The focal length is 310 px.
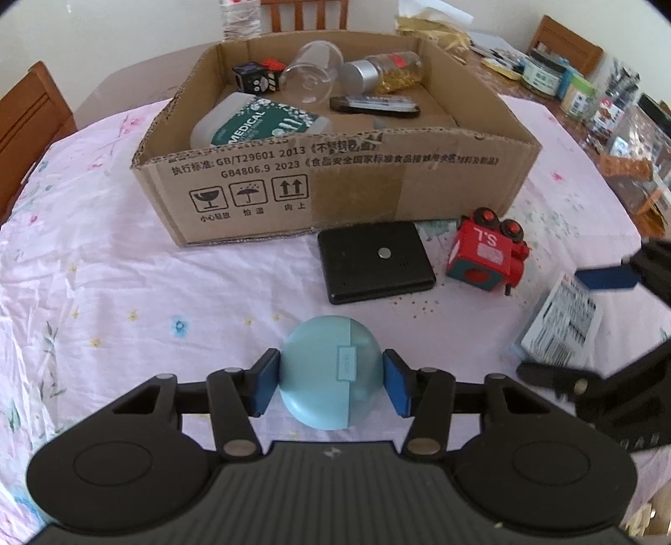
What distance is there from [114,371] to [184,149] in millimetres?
166

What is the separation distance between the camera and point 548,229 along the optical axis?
22.2 centimetres

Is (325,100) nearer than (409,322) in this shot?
No

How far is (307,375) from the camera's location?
0.14m

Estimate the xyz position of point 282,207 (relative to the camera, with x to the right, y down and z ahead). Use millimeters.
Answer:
(-30, -44, 182)

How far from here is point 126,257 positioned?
0.636 feet

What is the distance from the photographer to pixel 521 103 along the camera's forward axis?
13.79 inches

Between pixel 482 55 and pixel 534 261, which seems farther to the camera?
pixel 482 55

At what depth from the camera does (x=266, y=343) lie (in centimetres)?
17.1

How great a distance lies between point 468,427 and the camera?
5.76 inches

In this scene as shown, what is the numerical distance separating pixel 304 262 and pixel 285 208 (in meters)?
0.04

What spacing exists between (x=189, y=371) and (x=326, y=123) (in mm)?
178

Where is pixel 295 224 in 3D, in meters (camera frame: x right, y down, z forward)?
(-0.023, -0.037, 0.198)

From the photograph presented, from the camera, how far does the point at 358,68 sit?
249 millimetres

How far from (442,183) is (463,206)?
1.24 inches

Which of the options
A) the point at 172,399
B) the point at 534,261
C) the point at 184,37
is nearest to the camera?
the point at 172,399

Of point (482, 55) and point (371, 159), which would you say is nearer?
point (371, 159)

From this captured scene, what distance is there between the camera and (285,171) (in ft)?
0.52

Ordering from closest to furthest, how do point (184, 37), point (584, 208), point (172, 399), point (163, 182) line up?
point (172, 399)
point (163, 182)
point (584, 208)
point (184, 37)

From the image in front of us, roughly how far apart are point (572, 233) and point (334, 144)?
23.3 cm

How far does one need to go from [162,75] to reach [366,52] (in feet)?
1.13

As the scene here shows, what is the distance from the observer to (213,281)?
0.19 metres

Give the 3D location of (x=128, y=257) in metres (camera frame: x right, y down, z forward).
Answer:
(-0.150, -0.018, 0.194)
